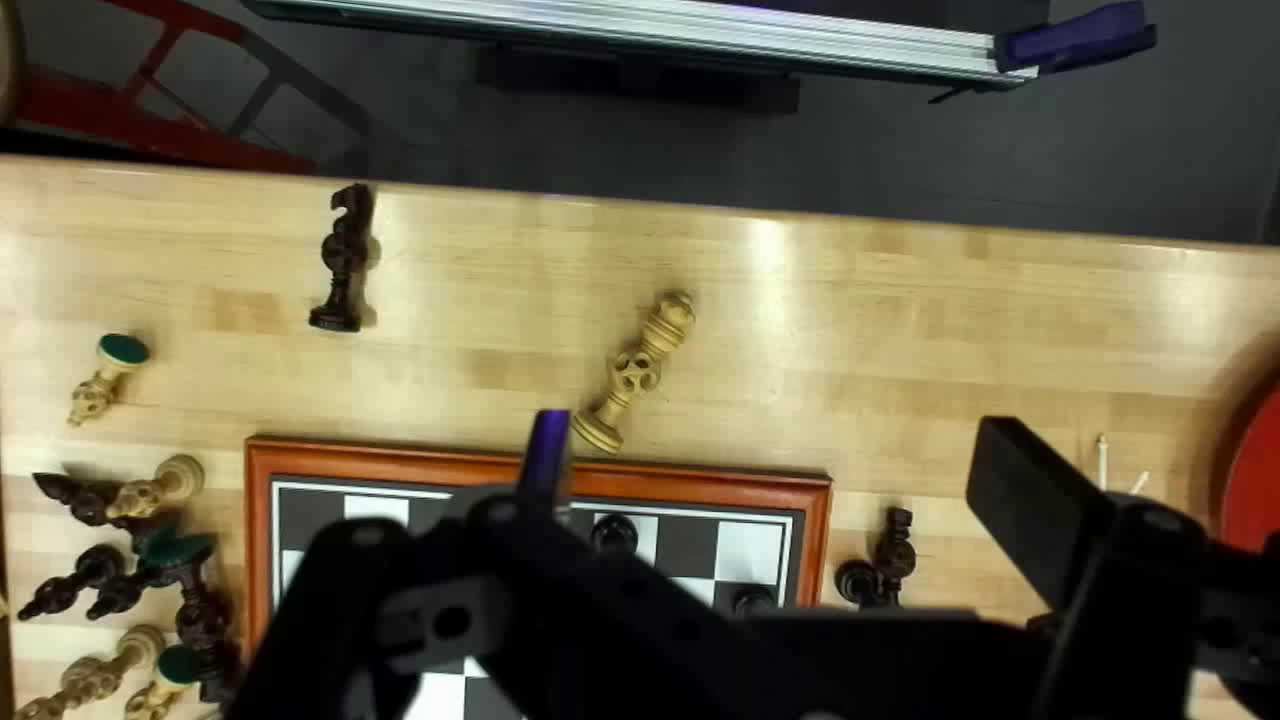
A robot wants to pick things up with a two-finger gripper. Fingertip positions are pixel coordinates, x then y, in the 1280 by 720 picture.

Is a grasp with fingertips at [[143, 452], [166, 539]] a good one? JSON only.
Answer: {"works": false, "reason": "blocked"}

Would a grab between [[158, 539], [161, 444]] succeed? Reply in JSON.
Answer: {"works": false, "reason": "blocked"}

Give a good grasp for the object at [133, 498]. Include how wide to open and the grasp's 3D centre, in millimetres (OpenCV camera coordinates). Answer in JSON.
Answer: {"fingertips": [[152, 461], [156, 521]], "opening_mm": 41, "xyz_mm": [-314, 84, 473]}

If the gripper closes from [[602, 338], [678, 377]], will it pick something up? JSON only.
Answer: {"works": true}

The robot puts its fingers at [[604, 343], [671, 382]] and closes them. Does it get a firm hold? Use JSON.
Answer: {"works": true}

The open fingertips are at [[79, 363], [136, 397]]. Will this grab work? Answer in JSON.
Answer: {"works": true}

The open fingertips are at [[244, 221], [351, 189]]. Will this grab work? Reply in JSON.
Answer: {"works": false, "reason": "slips"}

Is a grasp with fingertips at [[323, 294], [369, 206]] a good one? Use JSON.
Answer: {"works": false, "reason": "slips"}

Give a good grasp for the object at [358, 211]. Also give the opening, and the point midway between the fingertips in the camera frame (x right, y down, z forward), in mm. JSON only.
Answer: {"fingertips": [[295, 273], [401, 269]], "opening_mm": 66, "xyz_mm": [-182, -56, 455]}

